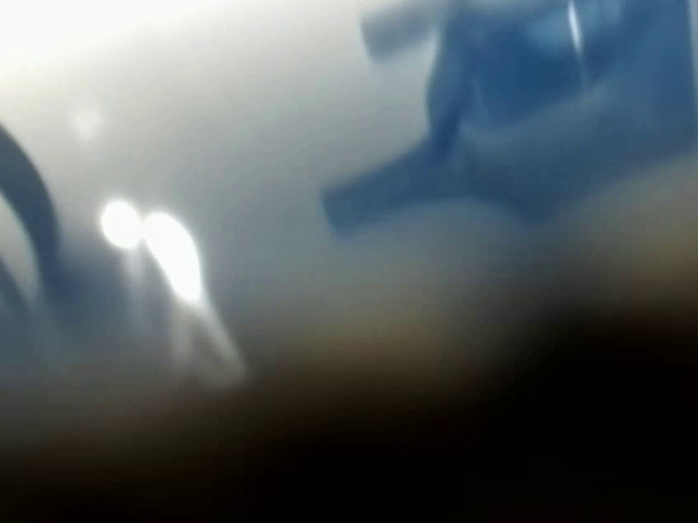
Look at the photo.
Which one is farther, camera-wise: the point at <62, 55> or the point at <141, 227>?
point at <141, 227>
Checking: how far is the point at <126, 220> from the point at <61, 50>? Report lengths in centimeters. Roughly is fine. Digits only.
7
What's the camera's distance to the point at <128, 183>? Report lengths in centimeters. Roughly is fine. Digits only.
26
